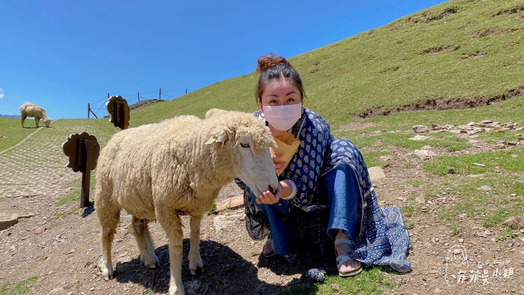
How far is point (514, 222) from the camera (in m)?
2.822
